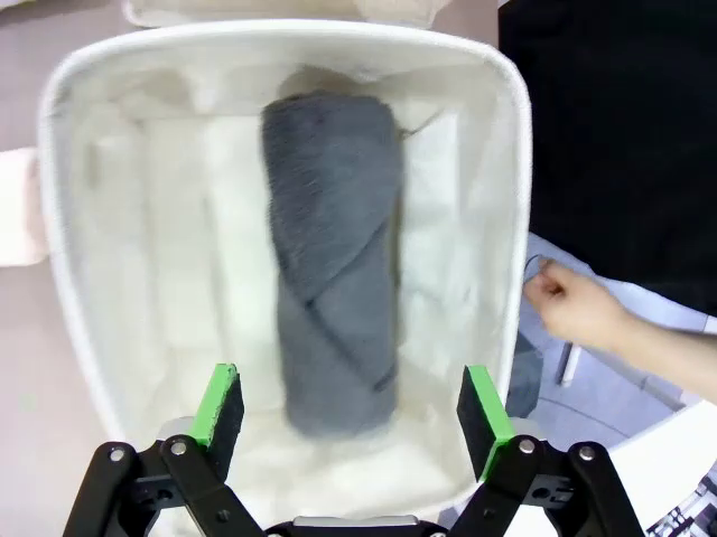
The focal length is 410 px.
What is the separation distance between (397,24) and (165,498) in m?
0.303

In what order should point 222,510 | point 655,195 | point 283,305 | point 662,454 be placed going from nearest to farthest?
point 222,510 → point 283,305 → point 655,195 → point 662,454

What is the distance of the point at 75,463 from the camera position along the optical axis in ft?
0.935

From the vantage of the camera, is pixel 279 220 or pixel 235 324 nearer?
pixel 279 220

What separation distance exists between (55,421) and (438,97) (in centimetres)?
39.9

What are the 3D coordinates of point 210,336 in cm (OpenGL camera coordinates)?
(-11.2, -4.5, -28.8)

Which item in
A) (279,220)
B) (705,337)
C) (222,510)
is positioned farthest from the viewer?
(705,337)

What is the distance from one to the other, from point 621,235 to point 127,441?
1.430 ft

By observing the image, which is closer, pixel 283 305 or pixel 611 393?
pixel 283 305

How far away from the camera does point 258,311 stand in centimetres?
29.4

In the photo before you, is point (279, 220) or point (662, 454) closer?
point (279, 220)

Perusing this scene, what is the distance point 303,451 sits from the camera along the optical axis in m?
0.280

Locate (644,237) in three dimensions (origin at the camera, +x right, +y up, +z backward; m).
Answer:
(0.270, 0.037, -0.316)

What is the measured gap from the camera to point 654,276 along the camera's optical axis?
32.8 cm

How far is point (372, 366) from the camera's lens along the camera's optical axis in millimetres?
247

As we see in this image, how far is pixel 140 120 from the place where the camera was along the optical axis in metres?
0.221

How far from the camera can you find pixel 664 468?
71.5cm

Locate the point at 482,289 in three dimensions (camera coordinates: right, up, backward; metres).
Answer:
(0.073, -0.007, -0.232)

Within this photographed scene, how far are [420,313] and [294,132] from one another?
0.169m

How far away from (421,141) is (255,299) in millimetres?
164

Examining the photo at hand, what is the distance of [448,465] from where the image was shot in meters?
0.269

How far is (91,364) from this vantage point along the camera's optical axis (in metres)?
0.153

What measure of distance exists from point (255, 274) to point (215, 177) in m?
0.075
